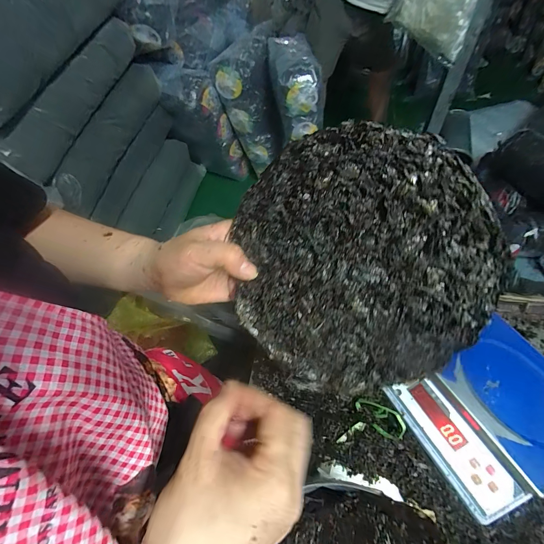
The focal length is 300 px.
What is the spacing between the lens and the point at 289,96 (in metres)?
1.311

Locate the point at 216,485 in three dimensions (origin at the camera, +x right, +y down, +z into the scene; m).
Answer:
(-0.032, 0.122, 0.172)

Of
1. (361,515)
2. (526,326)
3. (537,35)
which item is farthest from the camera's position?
(537,35)

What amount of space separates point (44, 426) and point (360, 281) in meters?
0.233

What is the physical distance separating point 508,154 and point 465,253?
1.539m

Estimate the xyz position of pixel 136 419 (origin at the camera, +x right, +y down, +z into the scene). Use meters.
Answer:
(-0.109, 0.118, 0.241)

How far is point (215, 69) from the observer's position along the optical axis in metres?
1.393

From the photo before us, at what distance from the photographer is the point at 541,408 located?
546 millimetres

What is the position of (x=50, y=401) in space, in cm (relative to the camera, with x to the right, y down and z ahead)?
(-13.6, 8.0, 18.5)

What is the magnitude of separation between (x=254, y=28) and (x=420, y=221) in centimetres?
171.1

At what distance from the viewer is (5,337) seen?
16.9 centimetres

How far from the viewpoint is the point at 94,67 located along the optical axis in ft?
3.463

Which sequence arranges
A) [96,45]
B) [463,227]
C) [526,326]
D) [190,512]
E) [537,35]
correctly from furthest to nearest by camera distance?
[537,35]
[96,45]
[526,326]
[463,227]
[190,512]

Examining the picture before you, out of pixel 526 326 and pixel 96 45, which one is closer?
pixel 526 326

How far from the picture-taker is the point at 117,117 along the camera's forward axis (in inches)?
48.48

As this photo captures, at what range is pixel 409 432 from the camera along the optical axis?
60.5cm

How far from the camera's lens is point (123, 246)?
0.292m

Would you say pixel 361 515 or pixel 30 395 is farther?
pixel 361 515

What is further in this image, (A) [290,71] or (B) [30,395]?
(A) [290,71]

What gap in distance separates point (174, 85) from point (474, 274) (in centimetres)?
164.7

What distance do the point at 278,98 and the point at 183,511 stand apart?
1487 mm

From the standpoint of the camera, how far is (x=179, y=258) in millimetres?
246

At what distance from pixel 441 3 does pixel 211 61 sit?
3.080ft
